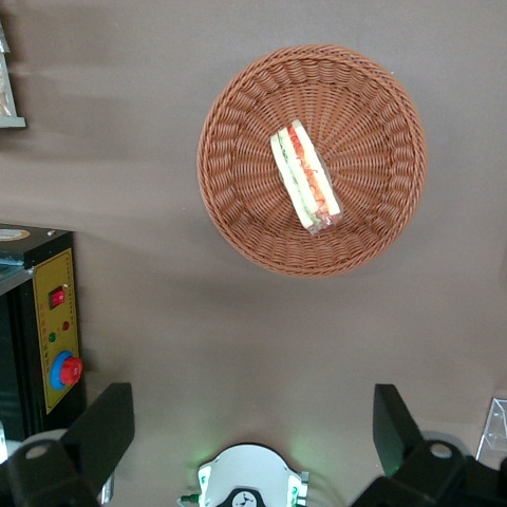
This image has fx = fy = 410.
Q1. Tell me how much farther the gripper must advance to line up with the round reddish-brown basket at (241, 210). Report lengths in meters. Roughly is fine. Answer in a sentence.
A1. Along the tool axis, the round reddish-brown basket at (241, 210) sits beyond the tool tip by 0.44 m.

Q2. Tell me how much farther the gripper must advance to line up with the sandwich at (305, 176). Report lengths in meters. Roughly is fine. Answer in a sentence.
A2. Along the tool axis, the sandwich at (305, 176) sits beyond the tool tip by 0.35 m.

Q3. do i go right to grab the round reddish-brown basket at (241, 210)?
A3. No.

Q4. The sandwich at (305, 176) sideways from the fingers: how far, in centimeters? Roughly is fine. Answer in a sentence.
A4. The side-to-side move that centers the gripper on the sandwich at (305, 176) is 4 cm right.

